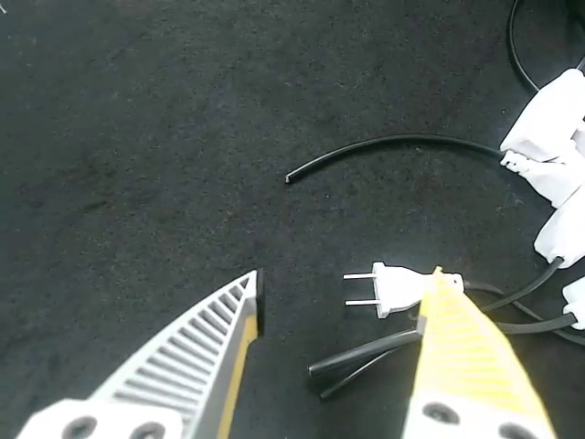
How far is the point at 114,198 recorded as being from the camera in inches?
7.93

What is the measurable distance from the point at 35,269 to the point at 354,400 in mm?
148

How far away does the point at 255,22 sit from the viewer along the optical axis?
10.36 inches

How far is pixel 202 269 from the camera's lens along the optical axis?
0.191 metres

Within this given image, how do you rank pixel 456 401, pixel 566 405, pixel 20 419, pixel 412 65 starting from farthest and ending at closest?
pixel 412 65 > pixel 566 405 > pixel 20 419 > pixel 456 401

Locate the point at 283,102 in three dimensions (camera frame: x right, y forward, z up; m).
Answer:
(0.001, 0.238, 0.064)

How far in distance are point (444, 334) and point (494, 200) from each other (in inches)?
5.99

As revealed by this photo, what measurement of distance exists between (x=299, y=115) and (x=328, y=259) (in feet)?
0.283

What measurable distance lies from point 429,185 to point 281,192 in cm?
8.0

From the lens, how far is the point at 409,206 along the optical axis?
0.217 metres

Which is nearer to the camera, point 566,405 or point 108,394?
point 108,394

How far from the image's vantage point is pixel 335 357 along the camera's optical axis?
0.593 ft

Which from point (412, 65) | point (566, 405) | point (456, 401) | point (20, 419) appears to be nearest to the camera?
point (456, 401)

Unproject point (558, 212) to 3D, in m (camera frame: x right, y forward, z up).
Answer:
(0.137, 0.207, 0.001)

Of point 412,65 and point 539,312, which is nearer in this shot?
point 539,312

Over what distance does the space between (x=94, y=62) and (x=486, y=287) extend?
0.240 m

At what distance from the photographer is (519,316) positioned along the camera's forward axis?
19.8 cm

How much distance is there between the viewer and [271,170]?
0.715ft

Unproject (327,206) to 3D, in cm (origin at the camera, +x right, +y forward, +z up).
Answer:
(2.3, 21.2, 0.4)

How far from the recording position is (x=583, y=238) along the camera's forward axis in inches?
7.73

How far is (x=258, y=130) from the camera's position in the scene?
0.749ft

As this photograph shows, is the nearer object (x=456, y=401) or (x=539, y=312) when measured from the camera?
(x=456, y=401)

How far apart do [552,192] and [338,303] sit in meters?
0.127
